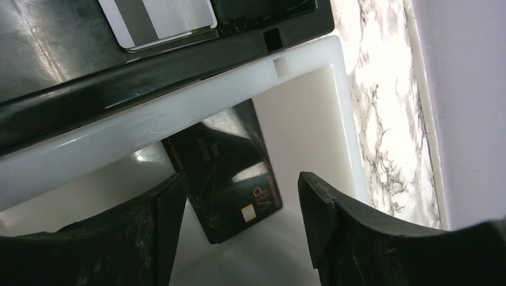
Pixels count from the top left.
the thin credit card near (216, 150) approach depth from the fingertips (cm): 1.9
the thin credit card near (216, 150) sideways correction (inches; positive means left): +0.7
